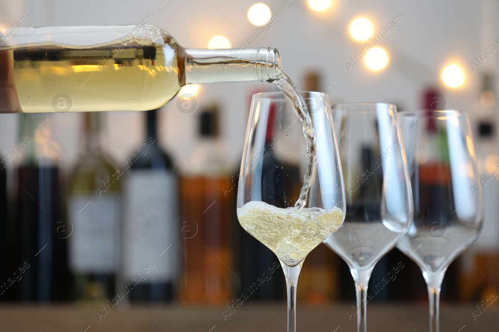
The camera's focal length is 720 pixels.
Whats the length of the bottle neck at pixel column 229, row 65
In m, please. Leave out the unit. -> 0.091
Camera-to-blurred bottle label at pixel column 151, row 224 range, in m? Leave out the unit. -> 0.904
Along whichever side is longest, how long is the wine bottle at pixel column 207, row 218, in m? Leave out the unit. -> 0.257
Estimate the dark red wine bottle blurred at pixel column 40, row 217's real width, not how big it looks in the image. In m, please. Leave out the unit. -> 0.062
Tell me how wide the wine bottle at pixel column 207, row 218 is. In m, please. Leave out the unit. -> 0.063
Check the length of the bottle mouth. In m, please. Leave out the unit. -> 0.029
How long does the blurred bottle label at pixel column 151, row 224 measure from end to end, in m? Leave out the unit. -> 0.139
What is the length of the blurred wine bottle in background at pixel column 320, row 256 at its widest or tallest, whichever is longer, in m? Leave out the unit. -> 0.305
